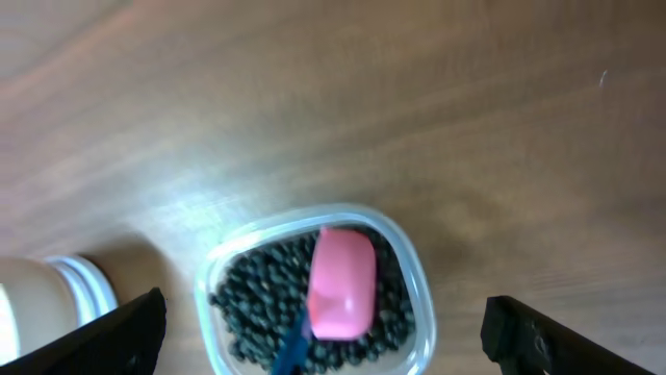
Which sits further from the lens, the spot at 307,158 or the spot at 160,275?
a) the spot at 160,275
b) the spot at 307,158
a) the spot at 160,275

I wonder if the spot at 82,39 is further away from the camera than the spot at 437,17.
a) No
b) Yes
b) Yes

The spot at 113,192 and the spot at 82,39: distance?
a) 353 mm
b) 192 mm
b) 192 mm

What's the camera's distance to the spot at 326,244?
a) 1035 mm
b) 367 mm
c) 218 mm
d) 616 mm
c) 218 mm

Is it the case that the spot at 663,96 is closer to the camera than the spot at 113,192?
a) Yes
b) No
a) Yes

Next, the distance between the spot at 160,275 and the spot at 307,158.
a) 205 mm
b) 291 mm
a) 205 mm

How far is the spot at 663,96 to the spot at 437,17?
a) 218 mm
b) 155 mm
b) 155 mm

